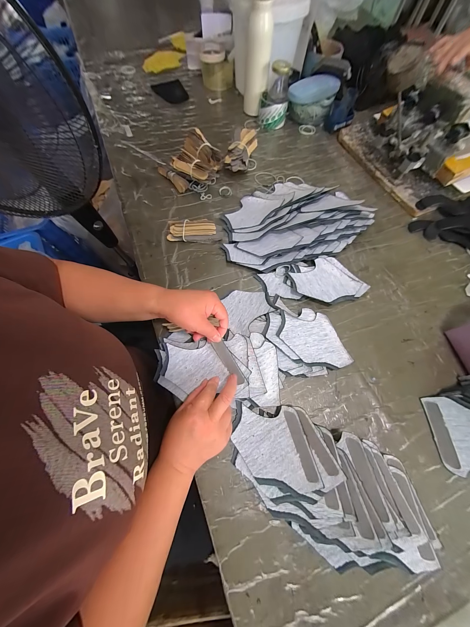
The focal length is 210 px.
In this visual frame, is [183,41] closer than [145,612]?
No

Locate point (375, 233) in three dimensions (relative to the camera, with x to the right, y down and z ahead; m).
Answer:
(0.332, -0.189, 0.496)

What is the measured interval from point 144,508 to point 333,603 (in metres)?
0.261

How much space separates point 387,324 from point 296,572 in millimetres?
401

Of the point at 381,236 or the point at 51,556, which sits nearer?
the point at 51,556

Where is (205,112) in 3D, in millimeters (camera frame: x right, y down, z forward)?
(-91, -621, 651)

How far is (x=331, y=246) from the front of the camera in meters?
0.458

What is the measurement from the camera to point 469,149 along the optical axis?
523mm

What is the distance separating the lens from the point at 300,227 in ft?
1.473

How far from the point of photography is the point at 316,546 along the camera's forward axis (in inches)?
10.88

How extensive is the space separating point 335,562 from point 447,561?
0.148 meters

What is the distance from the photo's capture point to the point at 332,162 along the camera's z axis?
589 millimetres

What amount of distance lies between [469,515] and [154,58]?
1.370 metres

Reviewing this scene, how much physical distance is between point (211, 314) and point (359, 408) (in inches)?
11.43

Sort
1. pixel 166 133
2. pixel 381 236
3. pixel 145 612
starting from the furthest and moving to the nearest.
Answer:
pixel 166 133 → pixel 381 236 → pixel 145 612

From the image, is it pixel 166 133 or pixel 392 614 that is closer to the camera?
pixel 392 614

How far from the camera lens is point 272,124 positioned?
0.624 metres

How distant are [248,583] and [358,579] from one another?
0.140m

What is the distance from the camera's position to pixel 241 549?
0.918ft

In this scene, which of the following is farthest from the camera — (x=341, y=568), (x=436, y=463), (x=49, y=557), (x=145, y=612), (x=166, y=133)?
(x=166, y=133)

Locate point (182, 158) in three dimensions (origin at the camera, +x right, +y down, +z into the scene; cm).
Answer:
(-12.7, -37.1, 50.6)

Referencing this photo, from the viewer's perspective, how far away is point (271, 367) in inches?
14.21

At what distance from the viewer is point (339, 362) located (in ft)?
1.206
